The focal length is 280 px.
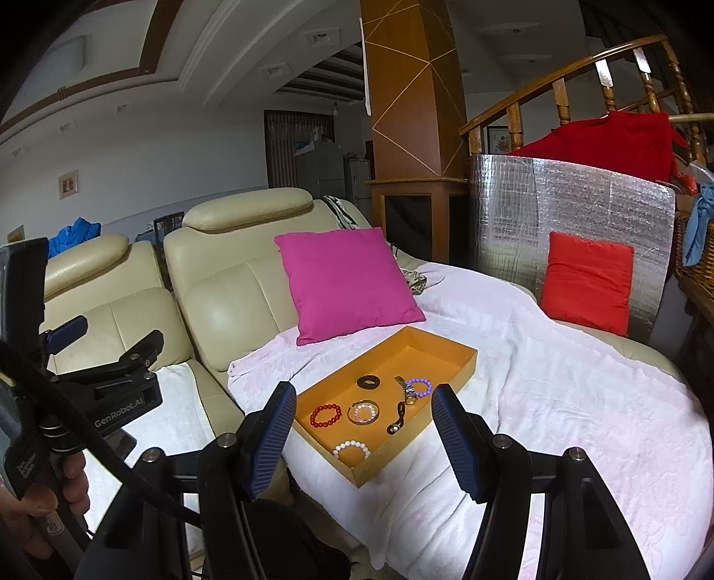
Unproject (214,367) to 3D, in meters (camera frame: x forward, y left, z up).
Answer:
(0.743, 0.446, -0.160)

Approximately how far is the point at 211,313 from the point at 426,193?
996 millimetres

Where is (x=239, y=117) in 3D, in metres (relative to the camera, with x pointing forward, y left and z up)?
(3.329, 2.000, 3.252)

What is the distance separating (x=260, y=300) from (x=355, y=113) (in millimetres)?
5423

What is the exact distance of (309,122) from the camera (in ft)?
13.849

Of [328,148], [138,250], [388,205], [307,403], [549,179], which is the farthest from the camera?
[328,148]

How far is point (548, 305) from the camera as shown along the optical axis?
876mm

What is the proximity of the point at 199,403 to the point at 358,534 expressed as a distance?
46.0 cm

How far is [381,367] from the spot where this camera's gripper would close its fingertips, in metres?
0.517

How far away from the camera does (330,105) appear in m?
4.250

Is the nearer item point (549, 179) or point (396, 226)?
point (549, 179)

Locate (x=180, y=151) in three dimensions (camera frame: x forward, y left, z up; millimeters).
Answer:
(2909, 2709, 2462)

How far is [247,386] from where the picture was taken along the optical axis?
659mm

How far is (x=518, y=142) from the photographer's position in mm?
943

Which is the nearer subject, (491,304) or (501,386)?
(501,386)

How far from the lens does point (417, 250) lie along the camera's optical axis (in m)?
1.290

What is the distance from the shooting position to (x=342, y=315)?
0.778m

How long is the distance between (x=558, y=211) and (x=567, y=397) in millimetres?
875

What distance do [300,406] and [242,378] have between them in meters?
0.273

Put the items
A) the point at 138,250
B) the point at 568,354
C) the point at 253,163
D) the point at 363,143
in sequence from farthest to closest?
the point at 363,143, the point at 253,163, the point at 138,250, the point at 568,354

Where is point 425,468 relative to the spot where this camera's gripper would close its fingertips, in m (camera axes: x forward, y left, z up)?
(0.255, -0.102, -0.211)

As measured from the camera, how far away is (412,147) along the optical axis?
3.516 feet

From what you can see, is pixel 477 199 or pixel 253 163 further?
pixel 253 163

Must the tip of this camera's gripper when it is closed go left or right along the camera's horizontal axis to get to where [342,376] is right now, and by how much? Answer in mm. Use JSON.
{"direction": "left", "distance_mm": 40}

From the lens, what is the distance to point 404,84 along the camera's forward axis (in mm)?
933

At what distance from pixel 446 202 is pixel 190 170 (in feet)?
13.028

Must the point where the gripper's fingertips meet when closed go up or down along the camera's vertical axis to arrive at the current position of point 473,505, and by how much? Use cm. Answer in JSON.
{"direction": "down", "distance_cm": 24.6}
